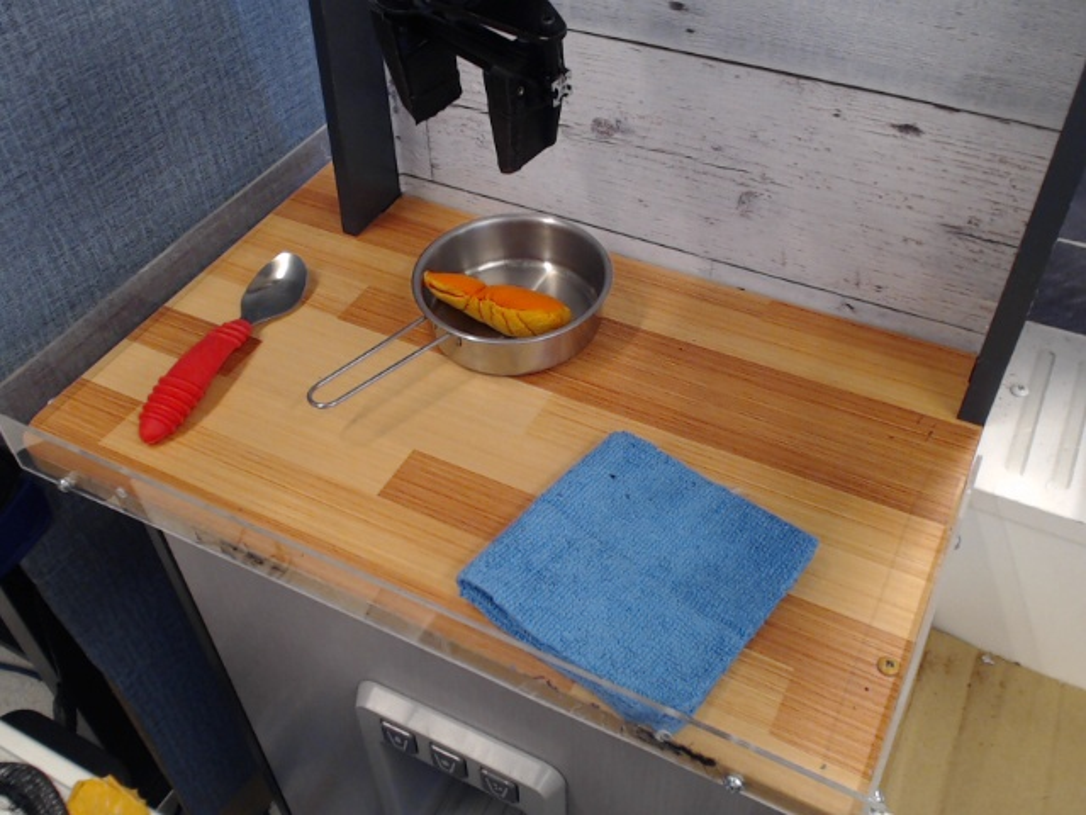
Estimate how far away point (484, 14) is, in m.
0.360
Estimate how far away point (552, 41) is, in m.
0.350
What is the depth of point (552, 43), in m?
0.355
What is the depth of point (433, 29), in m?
0.394
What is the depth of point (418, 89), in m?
0.423
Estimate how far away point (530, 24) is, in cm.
35.4
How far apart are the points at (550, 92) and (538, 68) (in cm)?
1.0
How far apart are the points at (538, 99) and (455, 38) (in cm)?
4.3
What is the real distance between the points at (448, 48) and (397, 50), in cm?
2.3
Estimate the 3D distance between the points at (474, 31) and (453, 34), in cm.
0.8
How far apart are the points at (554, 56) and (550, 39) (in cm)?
1.0
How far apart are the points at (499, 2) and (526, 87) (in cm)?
3.0
